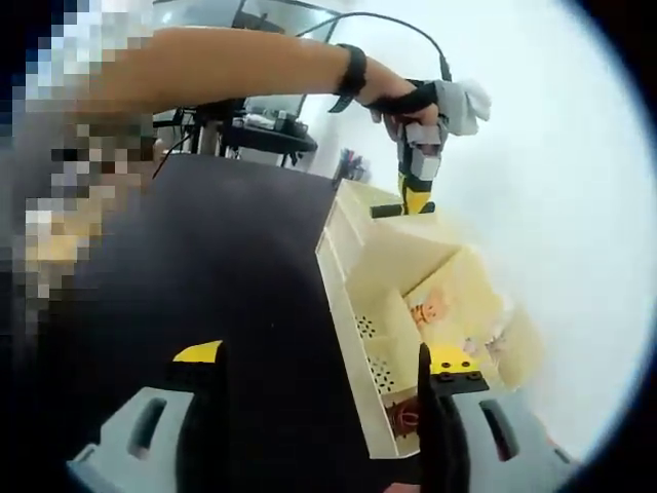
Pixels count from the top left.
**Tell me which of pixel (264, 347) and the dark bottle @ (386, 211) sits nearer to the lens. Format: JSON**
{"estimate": "pixel (264, 347)"}

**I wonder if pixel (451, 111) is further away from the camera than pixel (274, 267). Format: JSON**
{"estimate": false}

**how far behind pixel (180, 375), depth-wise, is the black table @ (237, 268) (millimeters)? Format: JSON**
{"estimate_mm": 238}

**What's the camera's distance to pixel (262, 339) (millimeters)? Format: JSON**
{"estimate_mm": 231}

